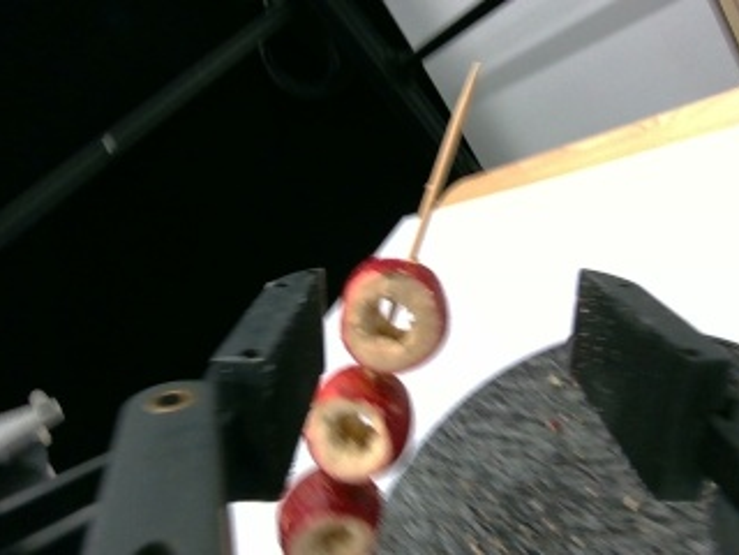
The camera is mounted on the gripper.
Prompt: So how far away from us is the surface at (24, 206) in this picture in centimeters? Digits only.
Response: 110.7

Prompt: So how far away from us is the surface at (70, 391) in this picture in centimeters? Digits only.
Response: 116.5

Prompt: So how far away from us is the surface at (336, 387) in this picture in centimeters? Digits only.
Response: 13.8

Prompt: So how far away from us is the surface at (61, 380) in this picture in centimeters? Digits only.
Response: 115.7

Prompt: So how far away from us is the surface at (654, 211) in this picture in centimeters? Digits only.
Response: 31.3

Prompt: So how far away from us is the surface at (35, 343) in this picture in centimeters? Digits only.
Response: 113.2

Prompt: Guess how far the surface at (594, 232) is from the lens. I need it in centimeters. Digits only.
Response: 34.4

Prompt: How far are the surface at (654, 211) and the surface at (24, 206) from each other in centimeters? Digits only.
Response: 121.2

